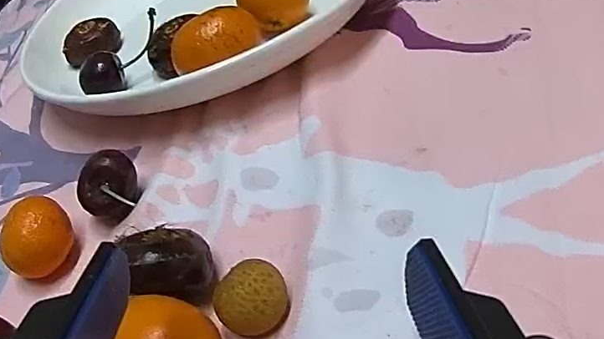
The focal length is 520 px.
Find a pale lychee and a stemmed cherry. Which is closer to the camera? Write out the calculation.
Pale lychee: pixel (248, 295), depth ≈ 15.7 cm
Stemmed cherry: pixel (108, 184), depth ≈ 21.6 cm
Depths: 15.7 < 21.6
Answer: pale lychee
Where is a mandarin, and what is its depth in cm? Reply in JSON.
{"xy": [38, 238], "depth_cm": 19.9}
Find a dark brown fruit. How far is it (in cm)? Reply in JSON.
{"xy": [168, 265], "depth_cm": 16.4}
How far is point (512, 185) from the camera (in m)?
0.178
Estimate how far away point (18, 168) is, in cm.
28.2
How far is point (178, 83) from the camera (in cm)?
22.7
